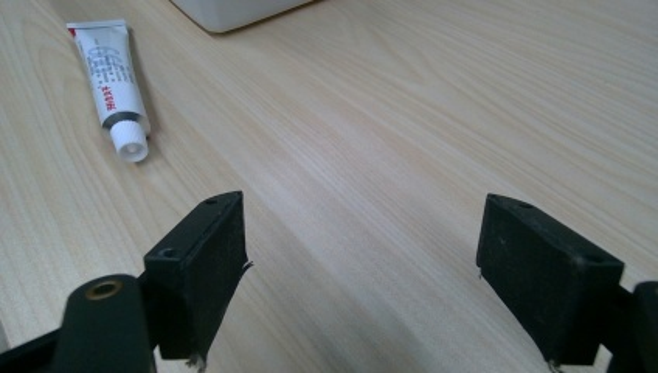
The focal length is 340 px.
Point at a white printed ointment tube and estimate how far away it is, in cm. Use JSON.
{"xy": [101, 36], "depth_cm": 21.2}
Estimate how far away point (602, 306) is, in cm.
6.6
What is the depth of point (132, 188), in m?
0.163
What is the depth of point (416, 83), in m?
0.218
